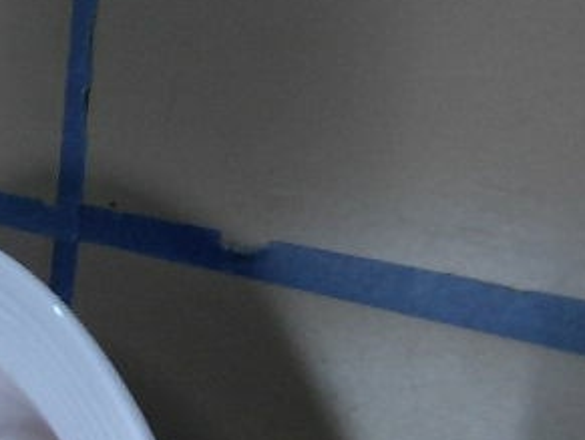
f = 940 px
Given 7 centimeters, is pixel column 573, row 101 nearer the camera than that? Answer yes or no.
No.
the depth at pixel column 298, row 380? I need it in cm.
20.8 centimeters.
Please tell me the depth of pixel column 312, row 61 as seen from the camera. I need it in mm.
207 millimeters.
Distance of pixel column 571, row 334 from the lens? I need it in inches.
6.9 inches.
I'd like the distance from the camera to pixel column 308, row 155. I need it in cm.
20.8 centimeters.
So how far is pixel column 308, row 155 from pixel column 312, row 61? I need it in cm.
2.0 centimeters.
